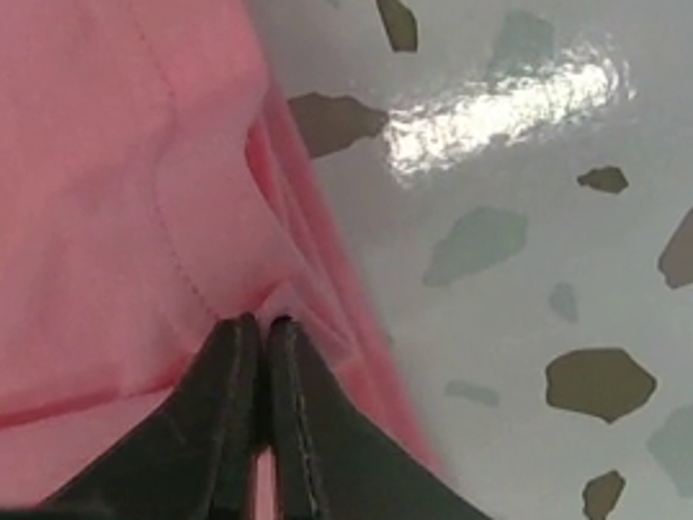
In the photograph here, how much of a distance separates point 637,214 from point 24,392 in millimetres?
116

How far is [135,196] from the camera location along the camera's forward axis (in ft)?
0.56

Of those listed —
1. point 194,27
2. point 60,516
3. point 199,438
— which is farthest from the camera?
point 194,27

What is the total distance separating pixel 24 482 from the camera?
0.630ft

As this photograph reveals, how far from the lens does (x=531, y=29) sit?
17.1 cm

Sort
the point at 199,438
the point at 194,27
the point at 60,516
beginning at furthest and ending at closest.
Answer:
the point at 194,27
the point at 199,438
the point at 60,516

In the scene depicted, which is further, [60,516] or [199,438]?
[199,438]

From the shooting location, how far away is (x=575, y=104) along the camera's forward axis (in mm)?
177

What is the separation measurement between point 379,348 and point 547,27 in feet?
0.21

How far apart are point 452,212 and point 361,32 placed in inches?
1.43

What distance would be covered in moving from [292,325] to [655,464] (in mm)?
99

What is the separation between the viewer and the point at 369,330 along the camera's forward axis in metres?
0.19

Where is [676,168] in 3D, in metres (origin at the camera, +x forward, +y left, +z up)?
(0.182, -0.058, 0.016)

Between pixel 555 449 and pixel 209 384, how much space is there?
10.7 cm

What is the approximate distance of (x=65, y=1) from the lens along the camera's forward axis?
160mm

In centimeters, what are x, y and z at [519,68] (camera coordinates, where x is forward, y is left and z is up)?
(17.4, -2.9, 3.3)

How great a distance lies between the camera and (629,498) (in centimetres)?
20.8

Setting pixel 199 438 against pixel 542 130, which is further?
pixel 542 130

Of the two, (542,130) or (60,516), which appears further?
(542,130)

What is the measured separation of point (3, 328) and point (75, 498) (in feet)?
0.34

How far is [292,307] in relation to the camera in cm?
17.6

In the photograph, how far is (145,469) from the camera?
0.09m

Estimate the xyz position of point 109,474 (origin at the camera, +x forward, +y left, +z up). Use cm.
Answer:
(8.7, 2.1, -1.9)
